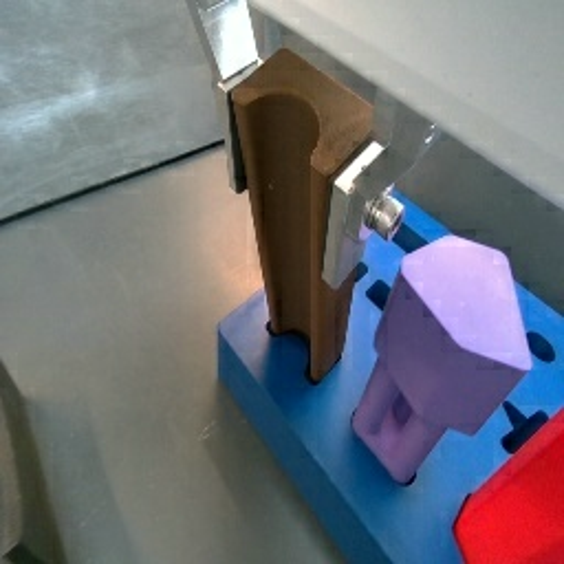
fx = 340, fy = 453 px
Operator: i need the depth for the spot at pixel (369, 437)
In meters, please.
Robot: It's roughly 0.211 m from the lens.
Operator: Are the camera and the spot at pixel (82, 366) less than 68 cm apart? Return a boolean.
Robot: True
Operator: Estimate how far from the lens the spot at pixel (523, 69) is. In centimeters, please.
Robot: Estimated at 6.0 cm.
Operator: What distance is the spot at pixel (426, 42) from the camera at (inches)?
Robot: It's 2.7 in away.
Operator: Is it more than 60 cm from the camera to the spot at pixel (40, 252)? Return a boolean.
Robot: False
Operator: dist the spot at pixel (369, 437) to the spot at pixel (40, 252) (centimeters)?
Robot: Just about 33.3 cm.
